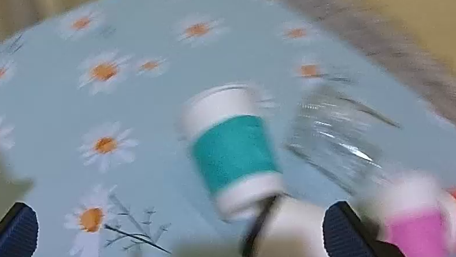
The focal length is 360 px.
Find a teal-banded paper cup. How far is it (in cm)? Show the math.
Pixel: (225, 133)
Edge pixels: (196, 165), (268, 138)
Apparent size = √((268 − 196)² + (165 − 138)²) = 77 px
Physical size ≈ 5.9 cm
Distance from the camera = focal length × physical size ÷ apparent size = 360 × 5.9 ÷ 77 = 27.6 cm
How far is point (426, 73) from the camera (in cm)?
57.5
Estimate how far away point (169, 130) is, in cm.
33.8
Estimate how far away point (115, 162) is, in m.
0.313
